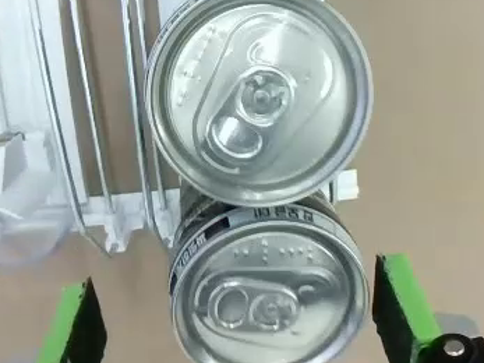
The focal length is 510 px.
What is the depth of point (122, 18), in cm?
25.8
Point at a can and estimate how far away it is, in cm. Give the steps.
Pixel: (260, 91)
Endpoints: (145, 92), (371, 92)
Size in pixels = 371 − 145 = 226 px
Physical size ≈ 5.5 cm
Distance from the camera = focal length × physical size / size in pixels = 510 × 5.5 / 226 = 12.4 cm
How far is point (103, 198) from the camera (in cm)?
27.1
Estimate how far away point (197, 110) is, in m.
0.12
